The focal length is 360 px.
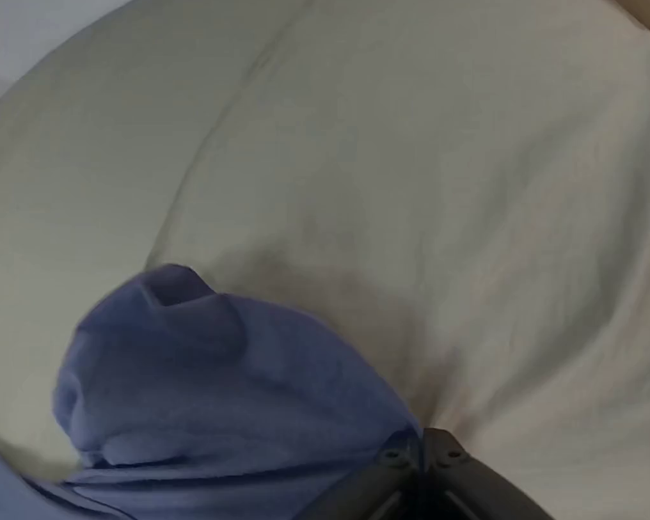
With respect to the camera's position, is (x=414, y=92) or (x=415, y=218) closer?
(x=415, y=218)

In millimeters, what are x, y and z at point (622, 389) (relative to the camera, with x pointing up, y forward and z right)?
(-48, 97, 108)

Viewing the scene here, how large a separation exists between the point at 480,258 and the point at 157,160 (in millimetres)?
207

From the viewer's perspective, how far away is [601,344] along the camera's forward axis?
0.107 m

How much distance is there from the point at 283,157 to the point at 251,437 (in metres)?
0.137

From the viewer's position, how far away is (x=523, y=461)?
0.098 m

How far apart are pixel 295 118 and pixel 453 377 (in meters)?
0.167

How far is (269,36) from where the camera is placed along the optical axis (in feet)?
0.912

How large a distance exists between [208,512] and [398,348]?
9.9cm

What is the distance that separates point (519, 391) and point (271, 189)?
0.147 meters

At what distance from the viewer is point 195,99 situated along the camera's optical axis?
0.252m

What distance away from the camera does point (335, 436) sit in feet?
0.395

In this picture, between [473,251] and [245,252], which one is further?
[245,252]

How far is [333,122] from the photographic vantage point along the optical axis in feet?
0.649

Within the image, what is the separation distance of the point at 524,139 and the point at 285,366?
159 mm

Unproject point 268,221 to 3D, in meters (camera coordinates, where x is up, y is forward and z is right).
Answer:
(0.018, 0.174, -0.027)

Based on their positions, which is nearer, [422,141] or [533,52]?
[422,141]

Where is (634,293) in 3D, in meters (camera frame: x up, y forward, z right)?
(-0.012, 0.111, 0.126)

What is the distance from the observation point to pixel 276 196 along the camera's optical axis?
18.1 cm

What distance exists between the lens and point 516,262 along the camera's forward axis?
0.132 m

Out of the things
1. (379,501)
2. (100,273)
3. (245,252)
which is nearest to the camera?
(379,501)

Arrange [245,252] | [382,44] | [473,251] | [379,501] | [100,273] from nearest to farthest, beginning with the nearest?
[379,501] → [473,251] → [245,252] → [100,273] → [382,44]

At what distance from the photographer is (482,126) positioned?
17.2 centimetres
